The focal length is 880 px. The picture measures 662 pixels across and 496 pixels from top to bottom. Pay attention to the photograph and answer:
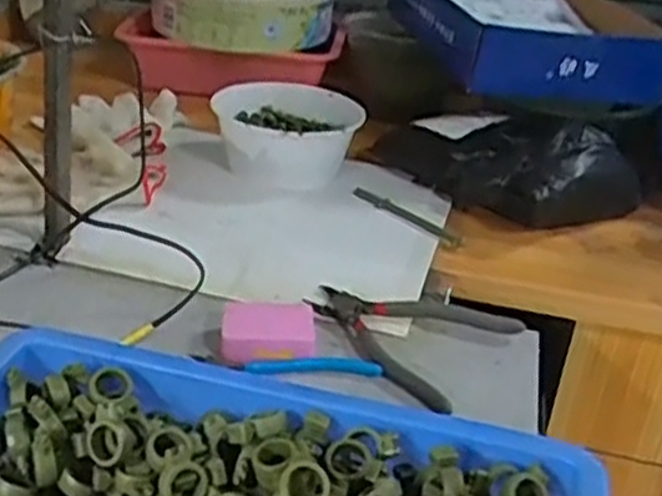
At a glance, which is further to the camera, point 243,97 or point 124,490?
point 243,97

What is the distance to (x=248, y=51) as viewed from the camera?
1.206m

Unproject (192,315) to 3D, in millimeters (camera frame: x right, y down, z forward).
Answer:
(-118, 58, 739)

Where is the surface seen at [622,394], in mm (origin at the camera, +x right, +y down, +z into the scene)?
(286, 145, 890)

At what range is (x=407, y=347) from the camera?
73.6 centimetres

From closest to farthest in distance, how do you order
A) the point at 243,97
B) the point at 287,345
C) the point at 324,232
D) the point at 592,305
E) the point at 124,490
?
the point at 124,490 < the point at 287,345 < the point at 592,305 < the point at 324,232 < the point at 243,97

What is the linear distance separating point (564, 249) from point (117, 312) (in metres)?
0.462

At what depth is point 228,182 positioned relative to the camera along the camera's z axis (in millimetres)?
997

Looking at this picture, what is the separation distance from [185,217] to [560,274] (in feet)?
1.232

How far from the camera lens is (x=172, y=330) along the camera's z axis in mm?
713

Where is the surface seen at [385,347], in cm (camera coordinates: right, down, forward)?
(4.4, 8.1, 72.3)

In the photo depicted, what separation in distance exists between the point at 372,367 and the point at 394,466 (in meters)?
0.175

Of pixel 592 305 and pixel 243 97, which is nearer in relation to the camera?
pixel 592 305

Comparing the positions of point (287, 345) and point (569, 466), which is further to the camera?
point (287, 345)

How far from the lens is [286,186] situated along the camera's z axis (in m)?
0.953

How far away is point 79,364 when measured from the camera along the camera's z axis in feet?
1.789

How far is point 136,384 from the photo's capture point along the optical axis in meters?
0.555

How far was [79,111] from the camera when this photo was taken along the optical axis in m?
1.107

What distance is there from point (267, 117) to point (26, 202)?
34.5cm

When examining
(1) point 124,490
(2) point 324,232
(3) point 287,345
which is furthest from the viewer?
(2) point 324,232

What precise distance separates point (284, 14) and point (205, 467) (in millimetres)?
829

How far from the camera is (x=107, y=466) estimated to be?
49.5 cm

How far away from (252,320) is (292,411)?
18.3cm
